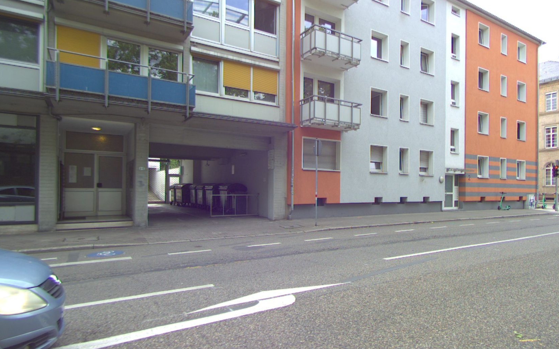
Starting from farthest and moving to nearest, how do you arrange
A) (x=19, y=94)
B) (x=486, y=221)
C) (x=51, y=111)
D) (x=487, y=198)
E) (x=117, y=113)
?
1. (x=487, y=198)
2. (x=486, y=221)
3. (x=117, y=113)
4. (x=51, y=111)
5. (x=19, y=94)

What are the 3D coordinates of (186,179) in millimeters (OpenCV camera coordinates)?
(-6635, 377, 23741)

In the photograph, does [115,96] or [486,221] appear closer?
[115,96]

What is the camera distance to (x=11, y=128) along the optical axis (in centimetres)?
1028

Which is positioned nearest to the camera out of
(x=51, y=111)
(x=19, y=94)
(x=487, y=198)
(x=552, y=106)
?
(x=19, y=94)

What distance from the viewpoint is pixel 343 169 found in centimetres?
1544

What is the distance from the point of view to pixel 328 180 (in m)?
15.0

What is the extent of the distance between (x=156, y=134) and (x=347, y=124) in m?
7.67

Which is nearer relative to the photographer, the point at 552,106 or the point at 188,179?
the point at 188,179

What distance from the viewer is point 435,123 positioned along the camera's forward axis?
19058 millimetres

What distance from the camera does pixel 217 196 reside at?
1718 centimetres

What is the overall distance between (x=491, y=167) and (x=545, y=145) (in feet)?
77.7

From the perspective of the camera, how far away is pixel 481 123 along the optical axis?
22.0m

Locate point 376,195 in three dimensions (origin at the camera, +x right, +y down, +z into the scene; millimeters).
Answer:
(4983, 1009, 16880)

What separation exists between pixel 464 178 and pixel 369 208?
8165 millimetres

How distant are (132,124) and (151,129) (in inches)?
28.7

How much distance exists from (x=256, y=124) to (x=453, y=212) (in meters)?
11.8

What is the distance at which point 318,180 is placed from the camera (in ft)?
48.2

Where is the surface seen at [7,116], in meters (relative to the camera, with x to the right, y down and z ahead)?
(-7.63, -1.57, 9.52)

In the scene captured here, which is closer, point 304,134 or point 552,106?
point 304,134

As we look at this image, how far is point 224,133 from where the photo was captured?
1326 centimetres

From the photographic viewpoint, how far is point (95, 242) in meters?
8.46

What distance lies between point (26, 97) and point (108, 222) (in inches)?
163
